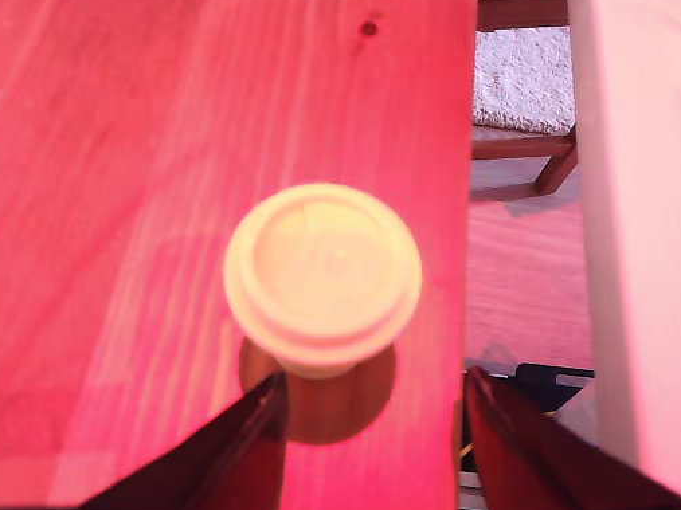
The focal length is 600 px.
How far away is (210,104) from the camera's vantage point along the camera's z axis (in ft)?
0.575

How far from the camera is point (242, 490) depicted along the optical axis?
9.5 centimetres

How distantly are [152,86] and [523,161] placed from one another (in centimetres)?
100.0

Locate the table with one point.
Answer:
[79, 196]

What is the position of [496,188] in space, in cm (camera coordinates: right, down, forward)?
(27.5, -11.8, 106.7)

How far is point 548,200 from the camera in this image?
1064 millimetres

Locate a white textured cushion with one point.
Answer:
(524,78)

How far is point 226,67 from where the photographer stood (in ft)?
0.593

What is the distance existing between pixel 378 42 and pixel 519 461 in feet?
0.457

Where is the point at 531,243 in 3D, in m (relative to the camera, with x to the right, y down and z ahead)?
(0.323, -0.019, 1.023)

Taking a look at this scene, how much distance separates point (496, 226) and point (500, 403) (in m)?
0.960

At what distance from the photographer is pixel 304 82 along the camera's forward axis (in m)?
0.179

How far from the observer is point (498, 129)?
1.088 meters

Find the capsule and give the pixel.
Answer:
(323, 277)

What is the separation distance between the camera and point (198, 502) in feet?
0.261

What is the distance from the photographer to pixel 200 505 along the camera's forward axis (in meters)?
0.080
